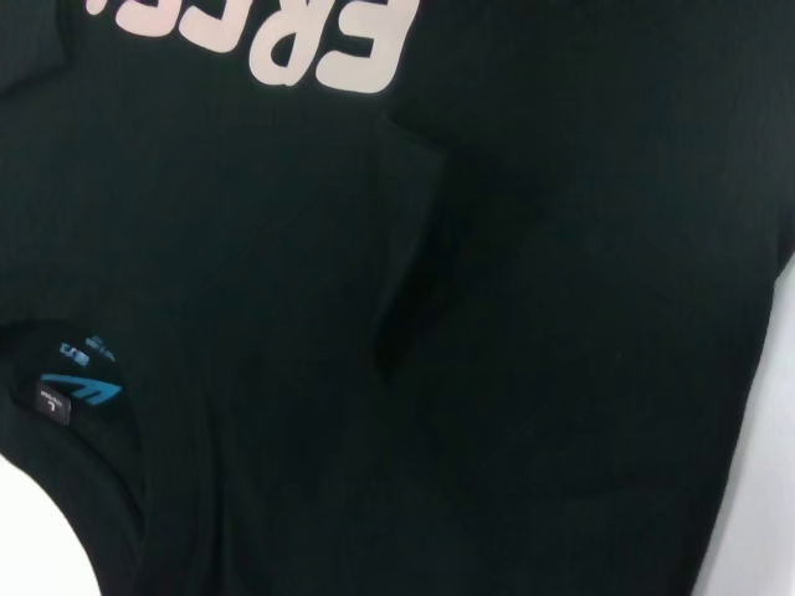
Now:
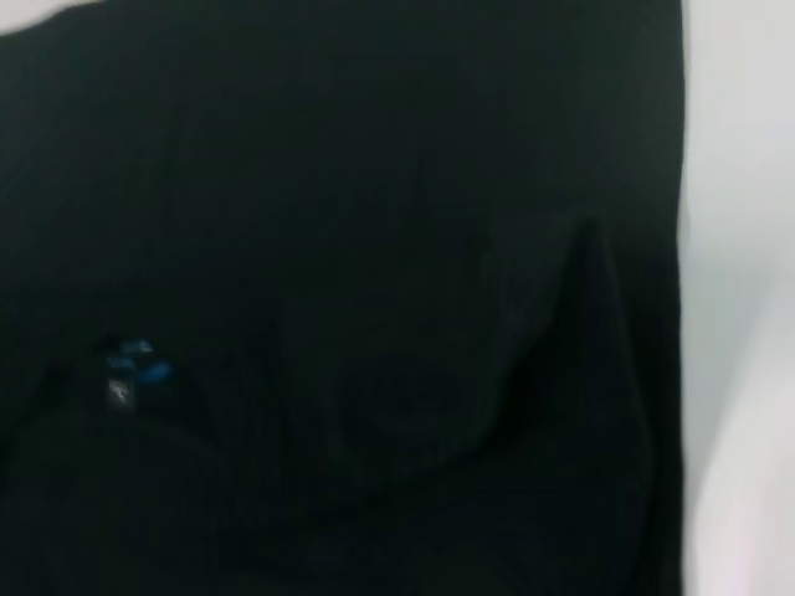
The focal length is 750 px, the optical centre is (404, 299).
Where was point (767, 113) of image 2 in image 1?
out of view
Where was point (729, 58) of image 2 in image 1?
out of view
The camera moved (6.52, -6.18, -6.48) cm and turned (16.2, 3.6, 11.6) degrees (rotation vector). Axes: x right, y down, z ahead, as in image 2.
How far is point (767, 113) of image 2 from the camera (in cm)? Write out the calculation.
In image 1: out of view, so can't triangulate
Estimated depth ≈ 28.1 cm
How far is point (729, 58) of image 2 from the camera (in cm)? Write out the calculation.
In image 1: out of view, so can't triangulate
Estimated depth ≈ 29.6 cm
